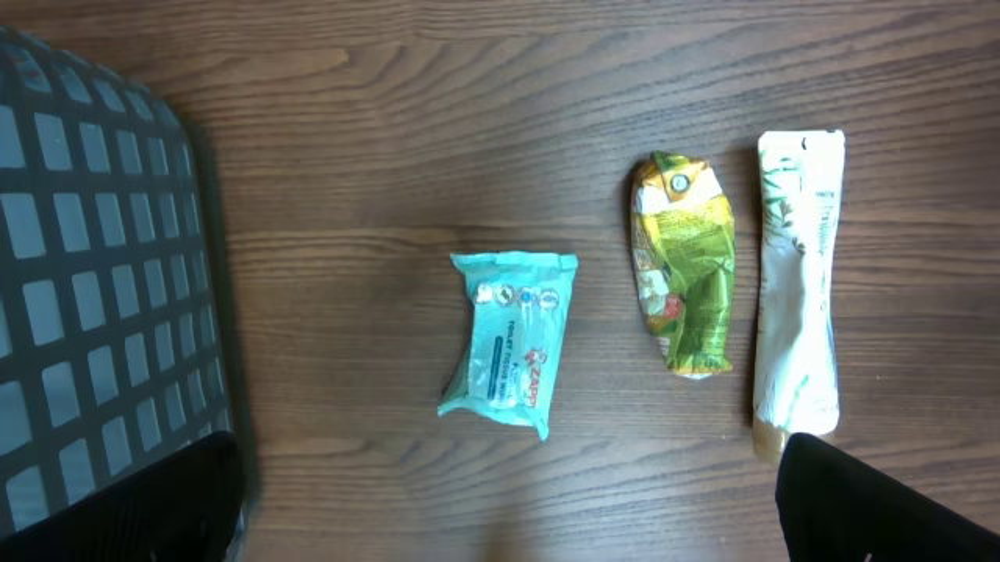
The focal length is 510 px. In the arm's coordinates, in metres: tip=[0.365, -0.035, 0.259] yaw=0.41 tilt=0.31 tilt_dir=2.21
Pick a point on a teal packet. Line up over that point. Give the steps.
Teal packet: pixel (519, 281)
Going straight down, the gripper lands at: (526, 276)
Error right in the picture ≈ -0.005 m
Error up in the picture ≈ -0.003 m
Picture right, in the arm's axes = (cos(yaw), sin(yaw)) = (cos(0.41), sin(0.41)) = (0.917, 0.399)
Picture up, in the arm's axes = (-sin(yaw), cos(yaw)) = (-0.399, 0.917)
Move = error right × picture right + error up × picture up = -0.005 × (0.917, 0.399) + (-0.003) × (-0.399, 0.917) = (-0.003, -0.005) m
Goal = tip + move = (0.365, -0.035) + (-0.003, -0.005) = (0.362, -0.040) m
Length of the move = √((-0.003)² + (-0.005)²) = 0.006 m
Lined up to begin with (within 0.02 m)? 0.006 < 0.02, so yes
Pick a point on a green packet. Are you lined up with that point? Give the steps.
Green packet: pixel (682, 213)
Going straight down, the gripper lands at: (526, 276)
Error right in the picture ≈ 0.089 m
Error up in the picture ≈ 0.044 m
Picture right, in the arm's axes = (cos(yaw), sin(yaw)) = (cos(0.41), sin(0.41)) = (0.917, 0.399)
Picture up, in the arm's axes = (-sin(yaw), cos(yaw)) = (-0.399, 0.917)
Move = error right × picture right + error up × picture up = 0.089 × (0.917, 0.399) + 0.044 × (-0.399, 0.917) = (0.064, 0.076) m
Goal = tip + move = (0.365, -0.035) + (0.064, 0.076) = (0.429, 0.041) m
Length of the move = √(0.064² + 0.076²) = 0.099 m
Lined up (within 0.02 m)? 0.099 ≥ 0.02, so no
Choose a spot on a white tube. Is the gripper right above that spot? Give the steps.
White tube: pixel (797, 403)
Going straight down, the gripper lands at: (526, 276)
Error right in the picture ≈ 0.168 m
Error up in the picture ≈ -0.070 m
Picture right, in the arm's axes = (cos(yaw), sin(yaw)) = (cos(0.41), sin(0.41)) = (0.917, 0.399)
Picture up, in the arm's axes = (-sin(yaw), cos(yaw)) = (-0.399, 0.917)
Move = error right × picture right + error up × picture up = 0.168 × (0.917, 0.399) + (-0.070) × (-0.399, 0.917) = (0.182, 0.003) m
Goal = tip + move = (0.365, -0.035) + (0.182, 0.003) = (0.547, -0.032) m
Length of the move = √(0.182² + 0.003²) = 0.182 m
Lined up (within 0.02 m)? 0.182 ≥ 0.02, so no
